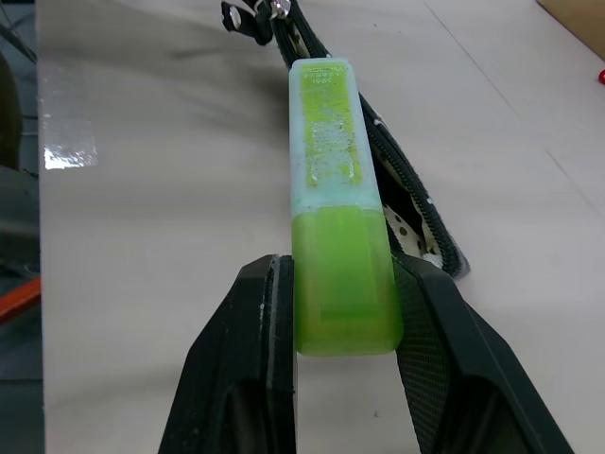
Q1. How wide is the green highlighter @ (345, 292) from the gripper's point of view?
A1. approx. 0.9 inches

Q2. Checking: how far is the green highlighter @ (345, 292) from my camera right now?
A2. approx. 3.2 inches

